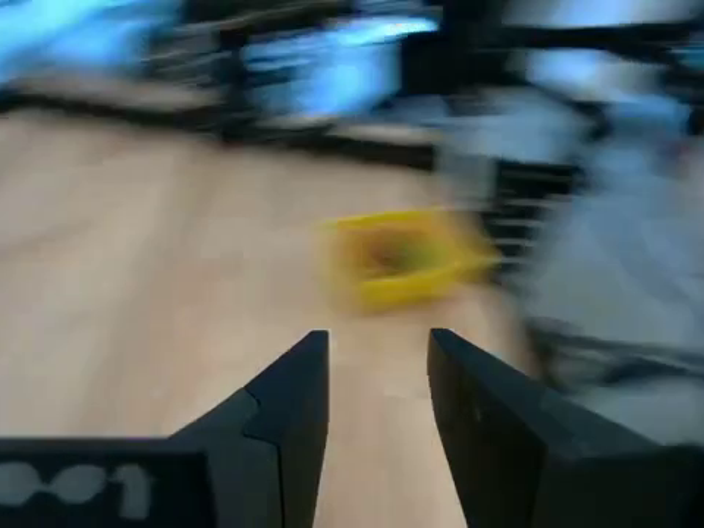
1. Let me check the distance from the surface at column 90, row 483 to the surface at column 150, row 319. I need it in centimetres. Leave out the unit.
44.2
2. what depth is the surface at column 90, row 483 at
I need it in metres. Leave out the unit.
0.035
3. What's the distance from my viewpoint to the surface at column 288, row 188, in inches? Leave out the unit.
26.8
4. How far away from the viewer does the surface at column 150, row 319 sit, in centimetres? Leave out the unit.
44.1
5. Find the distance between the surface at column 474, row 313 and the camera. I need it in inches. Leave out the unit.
21.6
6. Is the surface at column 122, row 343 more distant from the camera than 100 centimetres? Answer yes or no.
No.
